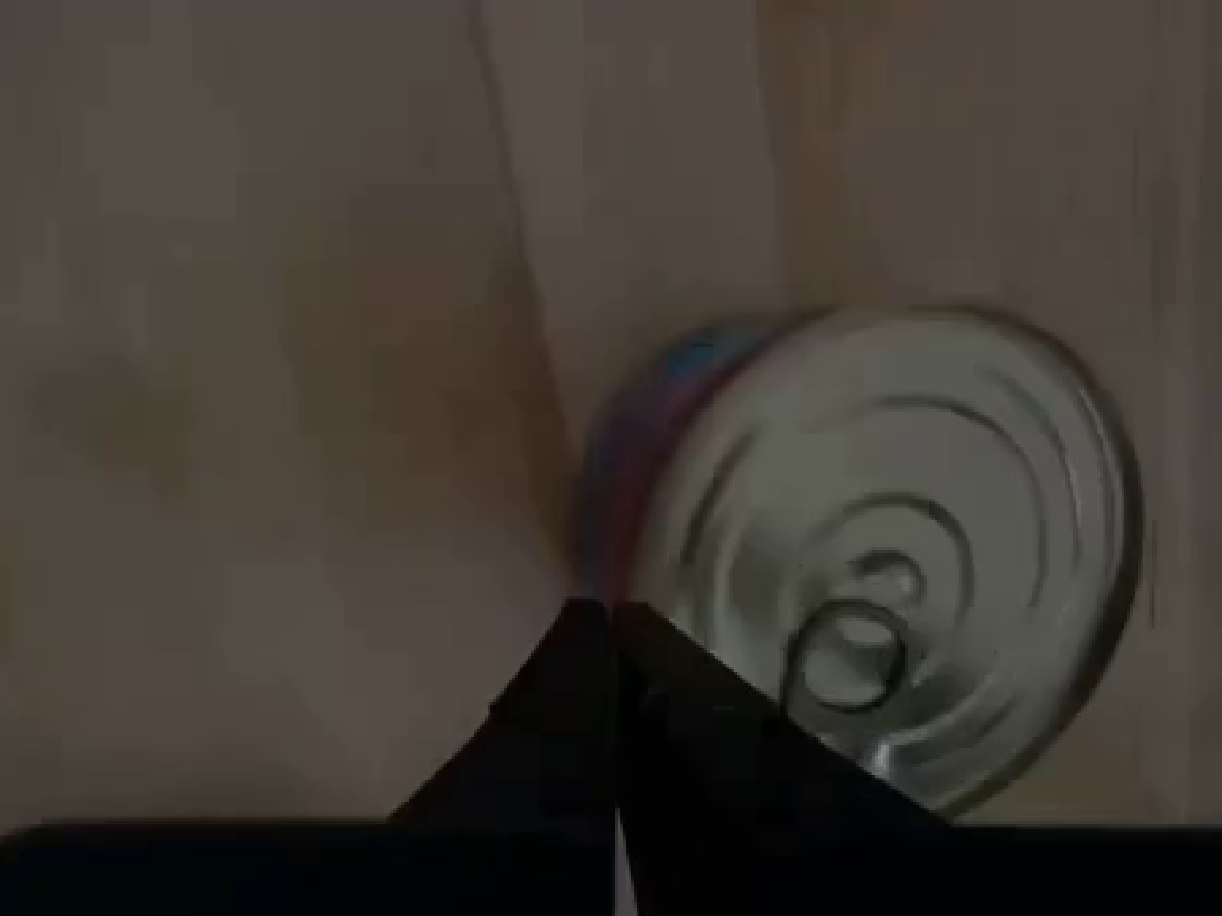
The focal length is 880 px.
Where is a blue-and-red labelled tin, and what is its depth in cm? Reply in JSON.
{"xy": [692, 367], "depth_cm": 16.0}
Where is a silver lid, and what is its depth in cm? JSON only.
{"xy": [892, 554], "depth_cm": 15.4}
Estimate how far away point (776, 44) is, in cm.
15.4
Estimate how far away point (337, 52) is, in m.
0.138
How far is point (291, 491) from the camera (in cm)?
15.3
